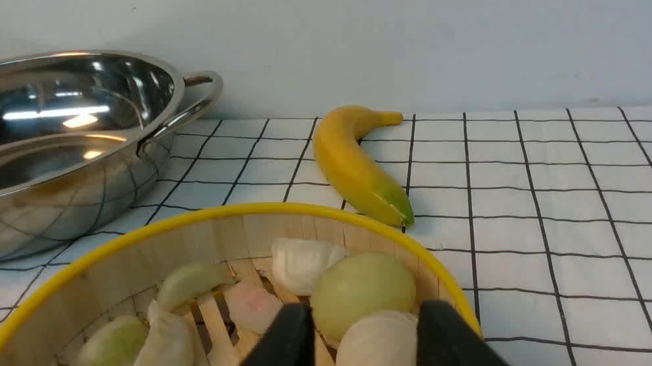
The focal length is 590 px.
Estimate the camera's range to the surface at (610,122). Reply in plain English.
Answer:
From the viewpoint of this photo, the surface at (610,122) is 52.8cm away.
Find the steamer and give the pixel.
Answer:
(207,214)
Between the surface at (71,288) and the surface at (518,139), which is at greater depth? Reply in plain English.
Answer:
Measured from the camera, the farther of the surface at (71,288) and the surface at (518,139) is the surface at (518,139).
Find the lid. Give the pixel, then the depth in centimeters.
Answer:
I can't find the lid in this picture.
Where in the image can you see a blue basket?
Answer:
I can't answer that: there isn't a blue basket in the photo.
